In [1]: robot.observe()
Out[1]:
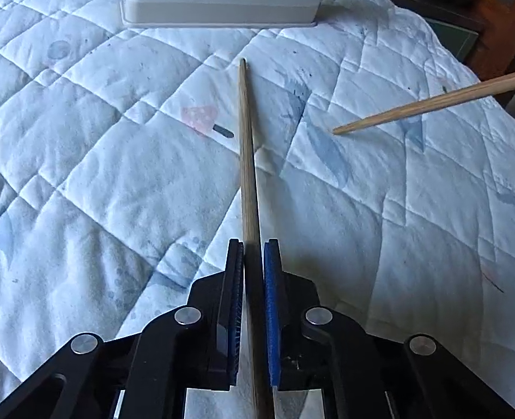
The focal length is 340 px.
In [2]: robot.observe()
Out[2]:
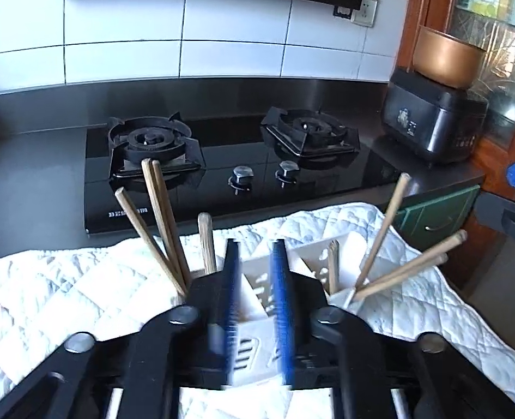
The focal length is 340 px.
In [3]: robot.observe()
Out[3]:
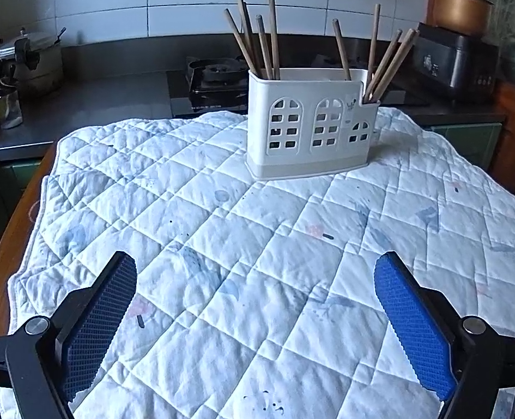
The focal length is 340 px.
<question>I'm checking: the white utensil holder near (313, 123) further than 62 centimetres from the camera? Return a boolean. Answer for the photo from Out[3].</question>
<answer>False</answer>
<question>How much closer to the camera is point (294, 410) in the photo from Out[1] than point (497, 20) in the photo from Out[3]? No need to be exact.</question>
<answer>79 centimetres</answer>
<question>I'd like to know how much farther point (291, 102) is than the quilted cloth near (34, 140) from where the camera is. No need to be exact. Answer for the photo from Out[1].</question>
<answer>Approx. 7 centimetres</answer>
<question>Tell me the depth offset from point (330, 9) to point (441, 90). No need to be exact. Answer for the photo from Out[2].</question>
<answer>Approx. -15 centimetres</answer>
